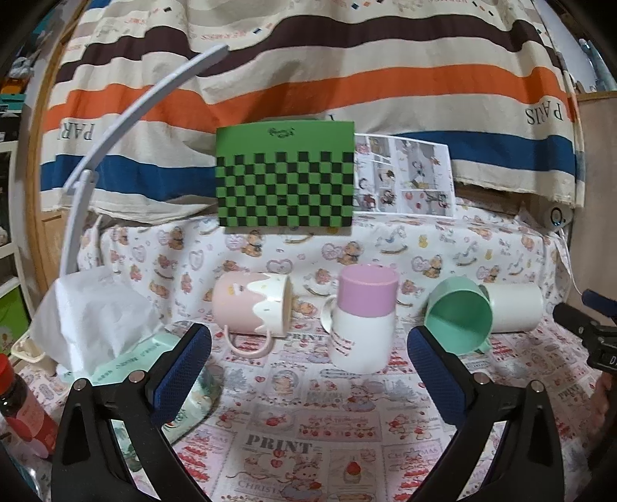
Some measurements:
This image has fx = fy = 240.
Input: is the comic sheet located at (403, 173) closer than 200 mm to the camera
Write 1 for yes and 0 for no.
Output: 0
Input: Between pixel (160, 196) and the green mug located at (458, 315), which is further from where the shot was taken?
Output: pixel (160, 196)
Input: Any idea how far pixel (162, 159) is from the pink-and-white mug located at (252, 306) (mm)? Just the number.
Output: 273
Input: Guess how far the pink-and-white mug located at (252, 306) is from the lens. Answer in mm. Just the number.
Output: 263
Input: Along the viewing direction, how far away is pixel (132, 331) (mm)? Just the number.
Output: 155
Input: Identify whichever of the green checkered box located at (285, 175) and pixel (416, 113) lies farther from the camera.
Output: pixel (416, 113)
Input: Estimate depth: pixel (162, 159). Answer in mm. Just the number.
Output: 302
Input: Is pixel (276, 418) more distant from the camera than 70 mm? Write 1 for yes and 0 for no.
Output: 1
